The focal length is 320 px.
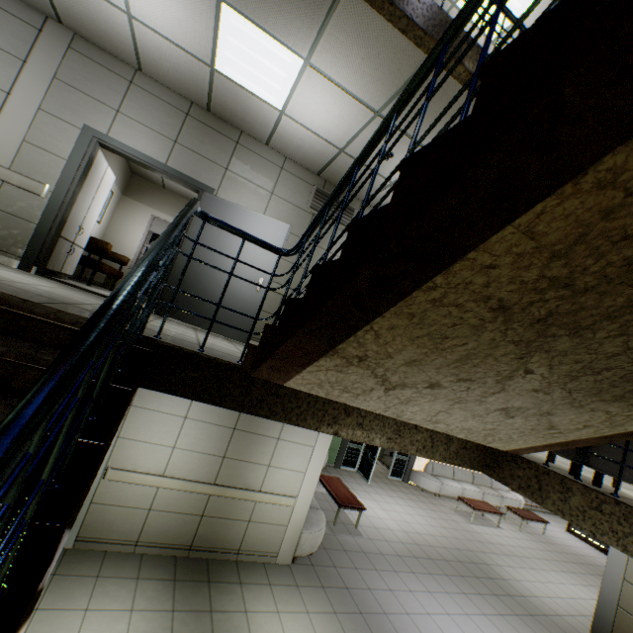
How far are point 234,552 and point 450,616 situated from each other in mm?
4202

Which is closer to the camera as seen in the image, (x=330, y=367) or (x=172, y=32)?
(x=330, y=367)

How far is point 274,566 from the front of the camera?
5.57 m

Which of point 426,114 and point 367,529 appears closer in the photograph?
point 426,114

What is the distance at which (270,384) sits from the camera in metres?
2.33

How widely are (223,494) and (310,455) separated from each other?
5.27ft

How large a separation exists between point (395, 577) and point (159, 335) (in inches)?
284

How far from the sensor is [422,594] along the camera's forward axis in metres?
6.21

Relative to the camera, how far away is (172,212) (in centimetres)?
941

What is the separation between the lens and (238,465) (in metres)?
5.39

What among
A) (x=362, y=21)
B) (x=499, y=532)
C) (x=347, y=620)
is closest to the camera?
(x=362, y=21)

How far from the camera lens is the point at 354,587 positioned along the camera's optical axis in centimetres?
574

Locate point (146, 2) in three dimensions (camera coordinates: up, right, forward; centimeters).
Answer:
(348, -188, 351)

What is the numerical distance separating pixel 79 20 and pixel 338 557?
9729mm

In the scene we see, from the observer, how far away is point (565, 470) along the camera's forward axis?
3.13 metres

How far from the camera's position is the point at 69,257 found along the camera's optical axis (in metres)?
5.37

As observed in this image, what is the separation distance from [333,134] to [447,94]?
5.47ft

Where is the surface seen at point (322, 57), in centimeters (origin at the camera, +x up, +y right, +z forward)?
(280, 7, 343)

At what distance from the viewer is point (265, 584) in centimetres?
511

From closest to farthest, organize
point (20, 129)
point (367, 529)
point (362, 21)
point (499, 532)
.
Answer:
point (362, 21) < point (20, 129) < point (367, 529) < point (499, 532)

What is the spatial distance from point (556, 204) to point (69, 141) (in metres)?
5.79

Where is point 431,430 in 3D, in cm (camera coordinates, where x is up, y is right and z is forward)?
(-105, 106, 290)

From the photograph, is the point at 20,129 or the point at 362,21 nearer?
the point at 362,21
